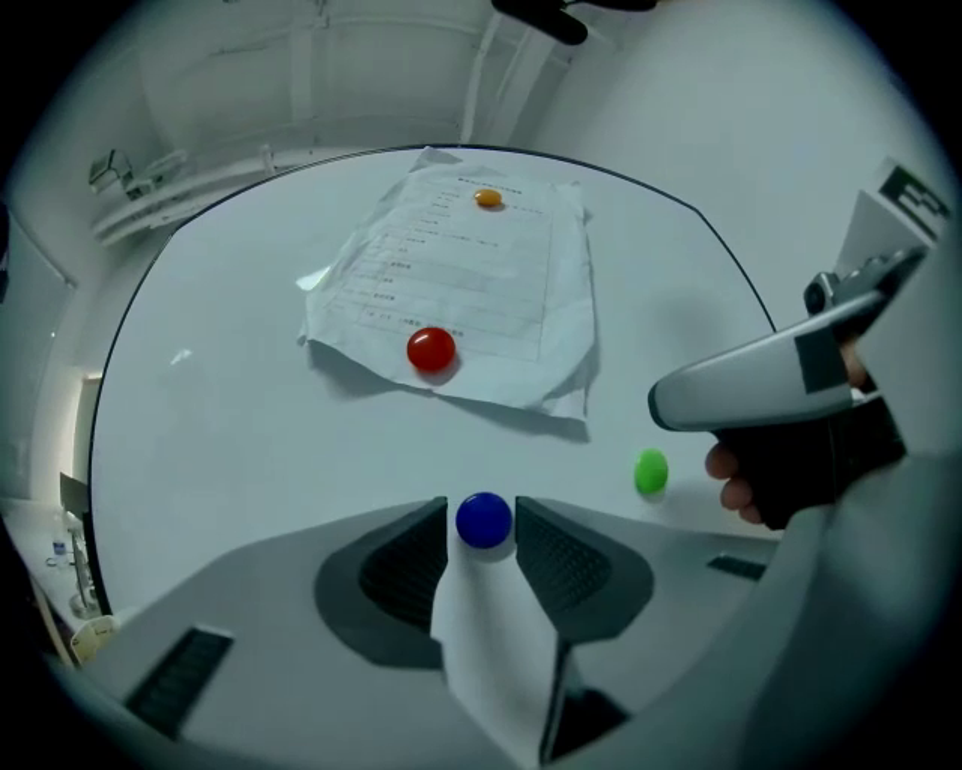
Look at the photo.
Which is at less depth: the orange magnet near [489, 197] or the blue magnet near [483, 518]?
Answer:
That's the blue magnet.
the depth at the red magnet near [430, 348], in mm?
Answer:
Approximately 129mm.
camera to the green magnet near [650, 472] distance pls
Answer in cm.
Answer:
12.2cm, roughly.
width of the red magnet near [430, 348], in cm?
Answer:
The red magnet near [430, 348]: about 2.8cm.
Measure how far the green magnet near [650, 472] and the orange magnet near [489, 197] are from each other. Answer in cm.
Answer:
About 27.8cm apart.
